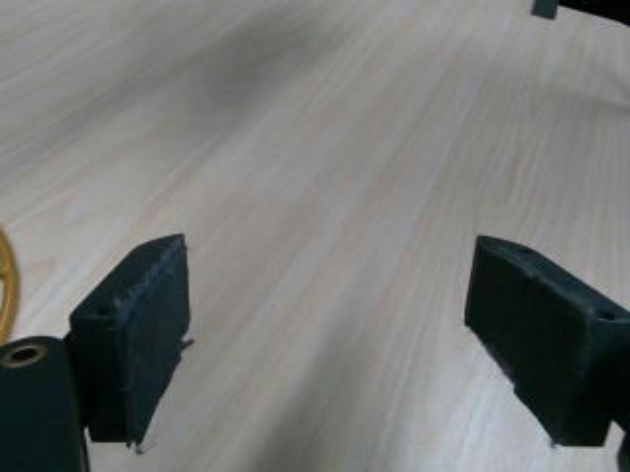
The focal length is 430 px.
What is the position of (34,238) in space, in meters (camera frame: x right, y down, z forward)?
(-0.127, 0.001, 0.186)

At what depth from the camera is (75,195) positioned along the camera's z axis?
0.670 feet

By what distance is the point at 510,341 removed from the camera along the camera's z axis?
0.087 m

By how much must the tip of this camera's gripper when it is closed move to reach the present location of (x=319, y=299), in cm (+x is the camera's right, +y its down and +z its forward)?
(-0.1, 2.0, 7.2)

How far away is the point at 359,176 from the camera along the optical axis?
23.9cm

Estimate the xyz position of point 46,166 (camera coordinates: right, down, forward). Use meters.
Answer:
(-0.140, -0.036, 0.214)

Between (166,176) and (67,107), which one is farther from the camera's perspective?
(67,107)

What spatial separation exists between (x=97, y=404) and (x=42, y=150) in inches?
7.92

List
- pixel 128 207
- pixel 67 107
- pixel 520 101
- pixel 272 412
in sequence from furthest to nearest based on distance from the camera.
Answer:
pixel 520 101 → pixel 67 107 → pixel 128 207 → pixel 272 412

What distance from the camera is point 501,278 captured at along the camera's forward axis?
0.293 ft

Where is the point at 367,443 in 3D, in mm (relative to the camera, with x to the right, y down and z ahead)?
(18, 73, 151)

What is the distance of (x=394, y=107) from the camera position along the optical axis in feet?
0.934

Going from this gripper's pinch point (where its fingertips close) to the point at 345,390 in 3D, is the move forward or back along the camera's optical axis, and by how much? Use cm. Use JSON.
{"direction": "forward", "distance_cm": 4.8}

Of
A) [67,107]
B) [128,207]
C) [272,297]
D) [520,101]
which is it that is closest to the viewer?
[272,297]

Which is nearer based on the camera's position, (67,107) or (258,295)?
(258,295)

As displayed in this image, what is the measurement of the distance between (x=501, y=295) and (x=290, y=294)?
4.29 inches

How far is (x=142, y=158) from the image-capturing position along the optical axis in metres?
0.226

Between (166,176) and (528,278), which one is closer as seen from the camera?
(528,278)

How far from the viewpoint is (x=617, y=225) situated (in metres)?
0.239

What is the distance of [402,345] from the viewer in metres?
0.177

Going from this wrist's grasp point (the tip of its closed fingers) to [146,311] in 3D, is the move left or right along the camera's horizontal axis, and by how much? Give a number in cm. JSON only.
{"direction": "left", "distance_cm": 3.4}

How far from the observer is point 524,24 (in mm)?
388

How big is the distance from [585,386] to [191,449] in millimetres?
122

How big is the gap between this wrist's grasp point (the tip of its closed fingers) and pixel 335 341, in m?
0.070

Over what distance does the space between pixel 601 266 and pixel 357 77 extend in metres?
0.189

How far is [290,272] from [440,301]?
0.068 metres

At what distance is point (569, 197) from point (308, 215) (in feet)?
0.499
